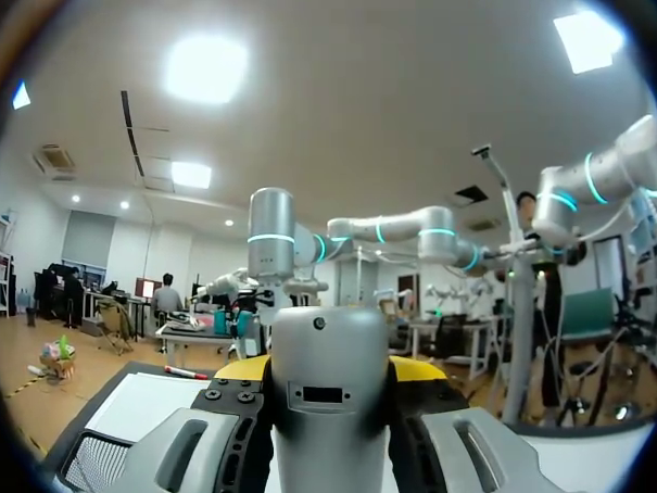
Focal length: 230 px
Estimate the camera's range to the spot at (333, 129). [feet]

6.9

how far away is the spot at (442, 313) from the camera in this shot
[feet]

10.4

please estimate depth for the spot at (286, 415)
[feet]

0.2

